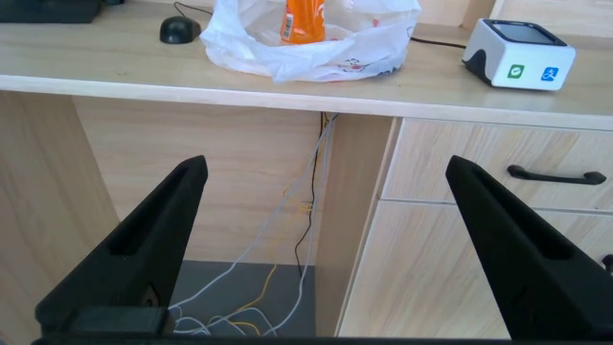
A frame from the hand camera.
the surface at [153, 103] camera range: 86.2 centimeters
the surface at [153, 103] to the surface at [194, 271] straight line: 67.6 centimeters
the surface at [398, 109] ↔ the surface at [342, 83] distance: 8.0 centimeters
